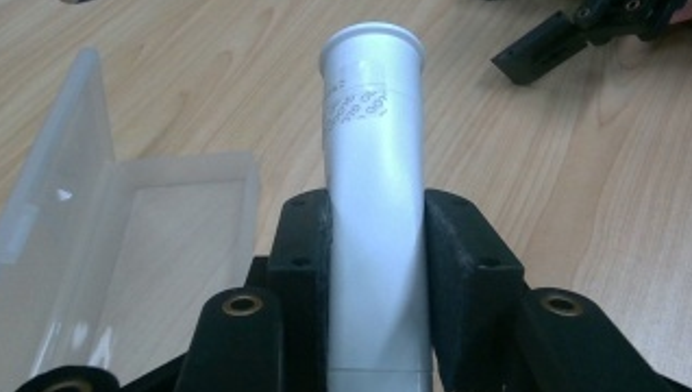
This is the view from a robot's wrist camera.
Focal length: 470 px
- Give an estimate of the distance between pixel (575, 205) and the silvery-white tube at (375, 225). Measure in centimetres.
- My estimate is 15.3 cm.
